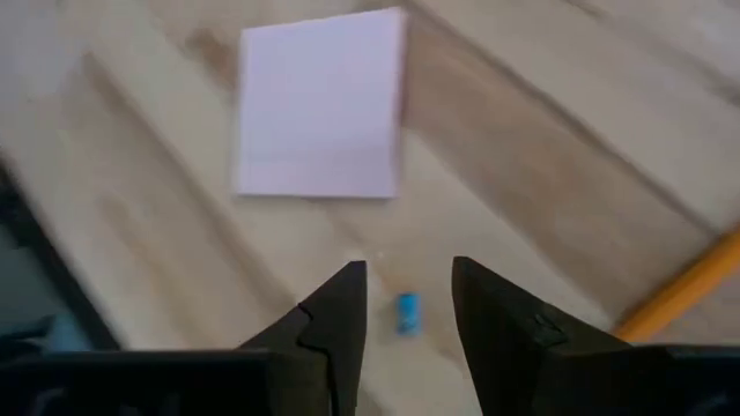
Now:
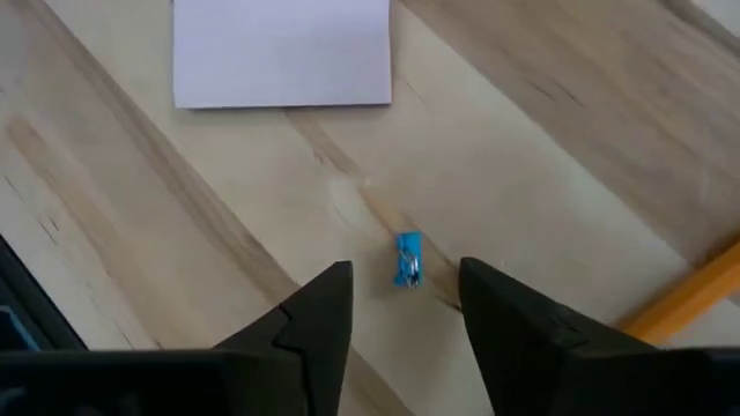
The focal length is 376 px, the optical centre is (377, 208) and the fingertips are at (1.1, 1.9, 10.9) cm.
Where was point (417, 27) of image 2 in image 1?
[417, 144]
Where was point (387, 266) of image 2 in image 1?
[392, 320]
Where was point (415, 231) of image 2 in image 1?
[413, 293]
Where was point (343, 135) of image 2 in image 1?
[359, 220]
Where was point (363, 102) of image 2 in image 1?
[372, 195]
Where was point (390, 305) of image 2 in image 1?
[393, 350]
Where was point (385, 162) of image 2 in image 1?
[390, 240]
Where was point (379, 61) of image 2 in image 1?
[386, 167]
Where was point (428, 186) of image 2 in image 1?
[422, 260]
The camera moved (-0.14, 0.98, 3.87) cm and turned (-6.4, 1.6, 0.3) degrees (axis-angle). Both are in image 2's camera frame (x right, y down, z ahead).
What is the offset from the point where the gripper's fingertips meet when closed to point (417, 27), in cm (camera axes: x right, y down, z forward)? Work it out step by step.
Match in image 1: (417, 144)
Lens distortion: small
Without the rotation = (417, 144) rotated by (6.4, -1.6, -0.3) degrees = (407, 100)
Parallax in y = 100 - 27 = 73 px
Pixels from centre = 100 - 208 = -108 px
Depth = (focal length * move down - pixels from centre * move ahead) / parallax = (376 * 0.98 - (-108) * 3.87) / 73 = (368.48 - (-417.96)) / 73 = 786.44 / 73 = 10.8 cm
Right of the camera = (x - centre x) * depth / focal length = (417 - 377) * 10.8 / 376 = 1.1 cm
Down from the camera = (y - centre y) * depth / focal length = (27 - 208) * 10.8 / 376 = -5.2 cm
From the fingertips = (right, down, depth) - fingertips = (1.1, -5.2, 10.8) - (1.1, 1.9, 10.9) = (0.0, -7.1, -0.1) cm
Between the fingers? no
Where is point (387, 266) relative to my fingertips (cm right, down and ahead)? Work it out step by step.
Match in image 1: (392, 320)
Lens distortion: small
Without the rotation = (392, 320) rotated by (6.4, -1.6, -0.3) degrees = (382, 275)
Parallax in y = 275 - 266 = 9 px, too small to triangulate
Depth by eye ≈ 11.4 cm
Right of the camera = (x - centre x) * depth / focal length = (387 - 377) * 11.4 / 376 = 0.3 cm
Down from the camera = (y - centre y) * depth / focal length = (266 - 208) * 11.4 / 376 = 1.8 cm
From the fingertips = (right, down, depth) - fingertips = (0.3, 1.8, 11.4) - (1.1, 1.9, 10.9) = (-0.8, -0.1, 0.5) cm
Between the fingers? yes
